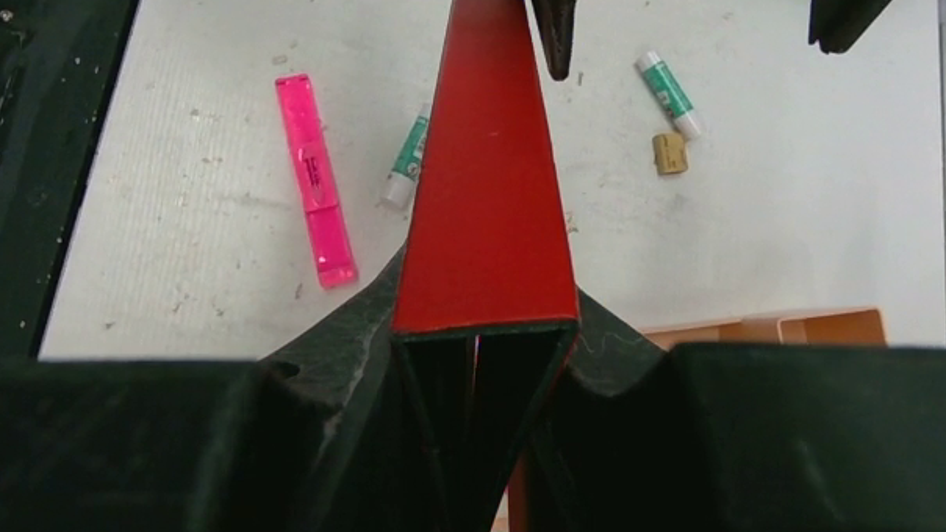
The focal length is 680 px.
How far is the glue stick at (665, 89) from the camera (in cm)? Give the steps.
Real size ≈ 8.0 cm
Endpoints: (644, 55), (696, 137)
Size in pixels = √((696 − 644)² + (137 − 55)²) = 97 px
Depth = focal length × real size ÷ size in pixels = 680 × 8.0 ÷ 97 = 56.1 cm
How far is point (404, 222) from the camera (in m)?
0.51
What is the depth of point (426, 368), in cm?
7.6
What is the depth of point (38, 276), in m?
0.45
